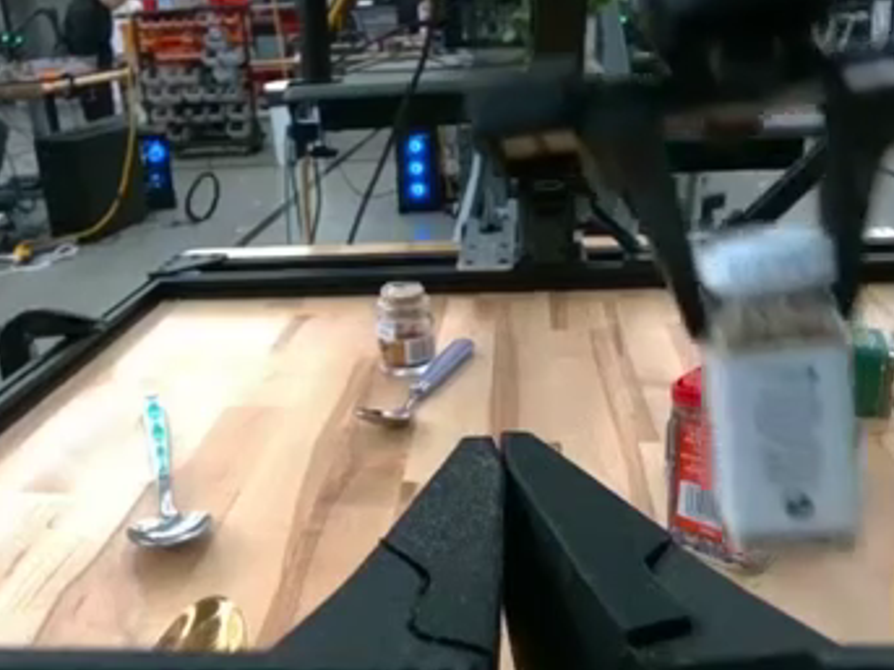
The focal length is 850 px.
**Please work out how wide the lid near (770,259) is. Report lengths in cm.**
about 2.1 centimeters

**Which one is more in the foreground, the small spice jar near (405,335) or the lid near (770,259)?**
the lid

